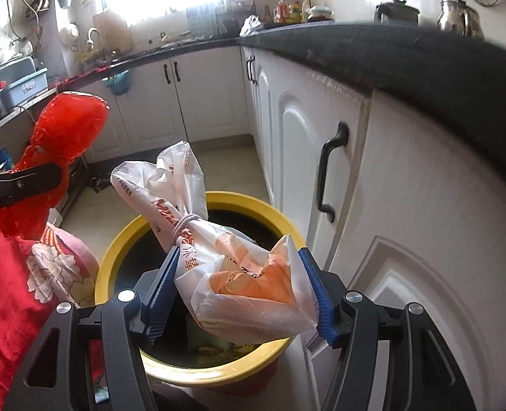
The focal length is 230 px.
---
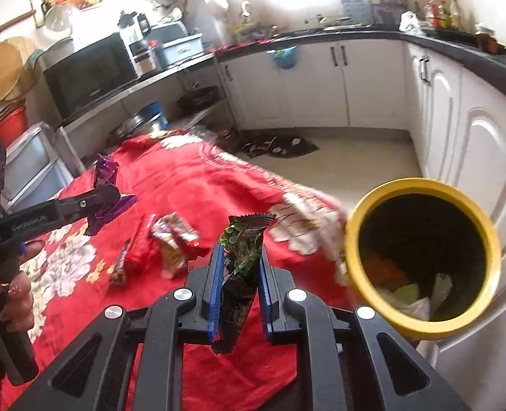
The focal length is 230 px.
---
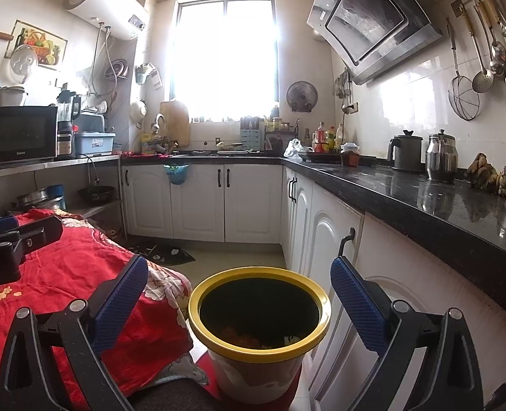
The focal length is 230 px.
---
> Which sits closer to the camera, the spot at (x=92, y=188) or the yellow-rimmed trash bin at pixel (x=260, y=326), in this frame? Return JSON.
{"result": "yellow-rimmed trash bin at pixel (x=260, y=326)"}
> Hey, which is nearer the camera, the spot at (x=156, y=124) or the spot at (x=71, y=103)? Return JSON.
{"result": "spot at (x=71, y=103)"}
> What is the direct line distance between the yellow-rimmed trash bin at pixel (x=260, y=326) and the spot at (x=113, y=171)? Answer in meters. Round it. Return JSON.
{"result_m": 1.66}
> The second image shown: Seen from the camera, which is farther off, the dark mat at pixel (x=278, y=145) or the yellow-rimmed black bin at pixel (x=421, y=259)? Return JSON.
{"result": "dark mat"}
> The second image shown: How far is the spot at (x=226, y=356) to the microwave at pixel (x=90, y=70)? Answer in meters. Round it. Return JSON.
{"result_m": 1.06}
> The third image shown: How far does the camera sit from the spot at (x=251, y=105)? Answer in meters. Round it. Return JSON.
{"result_m": 2.06}
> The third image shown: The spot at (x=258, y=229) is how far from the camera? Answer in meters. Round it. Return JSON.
{"result_m": 1.68}
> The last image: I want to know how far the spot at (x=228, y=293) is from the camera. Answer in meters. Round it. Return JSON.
{"result_m": 0.49}
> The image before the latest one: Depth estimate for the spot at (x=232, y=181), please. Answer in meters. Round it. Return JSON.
{"result_m": 0.36}
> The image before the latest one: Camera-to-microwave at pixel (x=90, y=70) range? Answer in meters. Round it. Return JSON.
{"result_m": 0.64}
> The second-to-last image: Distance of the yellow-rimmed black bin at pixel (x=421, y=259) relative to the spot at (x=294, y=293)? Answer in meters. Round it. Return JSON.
{"result_m": 0.44}
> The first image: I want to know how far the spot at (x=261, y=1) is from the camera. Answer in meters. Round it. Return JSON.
{"result_m": 1.18}
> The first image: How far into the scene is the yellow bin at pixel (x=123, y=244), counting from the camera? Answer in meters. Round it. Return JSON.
{"result_m": 0.28}
